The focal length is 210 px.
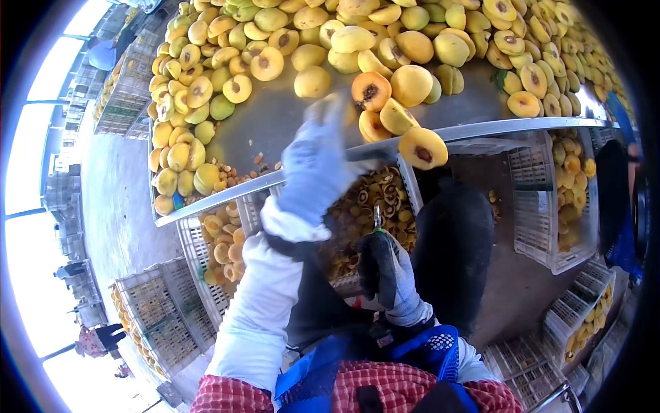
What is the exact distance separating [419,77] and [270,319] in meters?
0.412

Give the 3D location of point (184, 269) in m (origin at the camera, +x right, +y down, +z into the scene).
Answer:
(-0.742, 0.289, 0.879)

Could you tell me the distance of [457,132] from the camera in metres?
0.264

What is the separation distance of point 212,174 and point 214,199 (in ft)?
0.218

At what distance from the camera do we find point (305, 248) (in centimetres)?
62.8

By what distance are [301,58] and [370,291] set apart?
1.443 feet

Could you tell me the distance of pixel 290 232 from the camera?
22.1cm

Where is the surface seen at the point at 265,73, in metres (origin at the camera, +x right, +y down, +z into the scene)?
(-0.132, -0.294, 0.358)

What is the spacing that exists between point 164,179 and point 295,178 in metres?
0.394

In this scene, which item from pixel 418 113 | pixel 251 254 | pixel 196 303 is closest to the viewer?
pixel 251 254

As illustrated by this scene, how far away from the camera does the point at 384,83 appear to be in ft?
0.925

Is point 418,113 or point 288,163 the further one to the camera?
point 418,113

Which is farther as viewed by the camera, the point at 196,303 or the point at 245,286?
the point at 196,303

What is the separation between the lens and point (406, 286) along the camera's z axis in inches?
10.00

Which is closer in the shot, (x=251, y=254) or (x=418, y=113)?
(x=251, y=254)

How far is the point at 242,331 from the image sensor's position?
22.8 centimetres

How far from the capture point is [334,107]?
0.234 m

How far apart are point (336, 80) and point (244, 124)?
0.221 m

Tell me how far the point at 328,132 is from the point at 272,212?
111 millimetres

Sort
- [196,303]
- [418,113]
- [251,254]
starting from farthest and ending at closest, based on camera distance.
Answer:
[196,303]
[418,113]
[251,254]

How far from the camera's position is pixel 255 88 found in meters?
0.405

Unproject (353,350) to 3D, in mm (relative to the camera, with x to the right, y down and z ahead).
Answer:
(44, 228, 299)

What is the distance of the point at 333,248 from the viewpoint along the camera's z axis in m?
0.630
